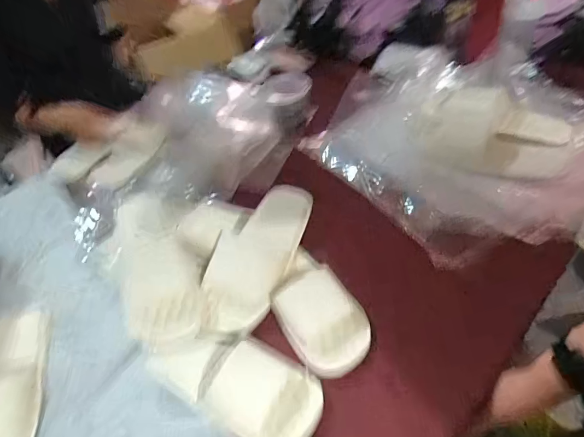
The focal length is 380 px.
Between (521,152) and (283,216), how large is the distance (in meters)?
0.462

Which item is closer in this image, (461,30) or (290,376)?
(290,376)

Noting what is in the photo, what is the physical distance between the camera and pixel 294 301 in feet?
1.685

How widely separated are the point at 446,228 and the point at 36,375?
63.7 cm

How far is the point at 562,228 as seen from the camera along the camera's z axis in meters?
0.595

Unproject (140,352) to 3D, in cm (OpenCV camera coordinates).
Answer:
(-21.1, 18.7, 53.2)

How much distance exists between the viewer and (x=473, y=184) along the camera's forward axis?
67.4cm

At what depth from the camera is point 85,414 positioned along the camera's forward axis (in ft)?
1.625

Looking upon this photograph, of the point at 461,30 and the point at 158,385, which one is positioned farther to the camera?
the point at 461,30

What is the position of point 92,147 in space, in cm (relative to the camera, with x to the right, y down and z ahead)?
(-47.1, -16.9, 90.4)

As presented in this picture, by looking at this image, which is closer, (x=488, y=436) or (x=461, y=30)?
(x=488, y=436)

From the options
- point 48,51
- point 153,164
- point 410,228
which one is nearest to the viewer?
point 410,228

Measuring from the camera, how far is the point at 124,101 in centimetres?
127.2

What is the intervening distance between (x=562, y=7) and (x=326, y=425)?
1073 millimetres

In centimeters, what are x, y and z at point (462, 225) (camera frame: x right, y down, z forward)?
(27.4, 1.2, 61.3)

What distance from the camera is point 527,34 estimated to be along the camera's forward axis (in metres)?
0.860

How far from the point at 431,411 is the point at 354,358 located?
0.359 ft

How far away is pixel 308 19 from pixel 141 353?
3.126ft

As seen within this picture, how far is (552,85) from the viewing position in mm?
794

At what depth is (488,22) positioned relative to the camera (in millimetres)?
1083

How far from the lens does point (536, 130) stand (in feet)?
2.531

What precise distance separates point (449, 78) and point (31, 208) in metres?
0.987

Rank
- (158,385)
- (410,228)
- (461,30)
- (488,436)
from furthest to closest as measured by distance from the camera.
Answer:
(461,30), (410,228), (158,385), (488,436)
